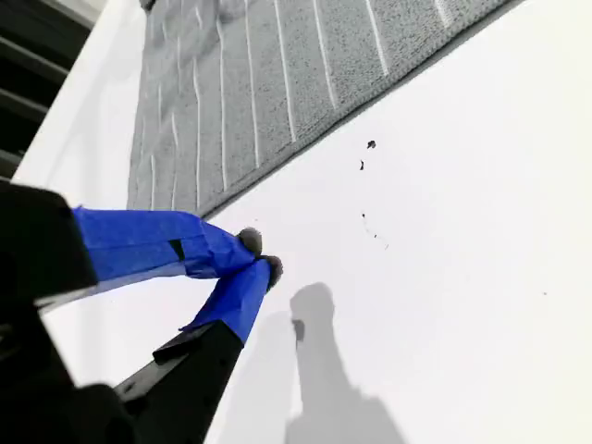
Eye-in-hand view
From where the picture was taken, the spot at (464, 64) is about 5.7 inches away.
From where the picture was taken, the spot at (475, 229) is about 4.9 inches away.
Taking depth into account, the spot at (577, 190) and the spot at (475, 229) are 1.1 inches apart.
The distance from the camera to the spot at (185, 122) is 11.6 inches.
Of the spot at (496, 121) and the spot at (577, 190), the one farther from the camera is the spot at (496, 121).
The spot at (311, 326) has a depth from the camera of 6.2 inches.
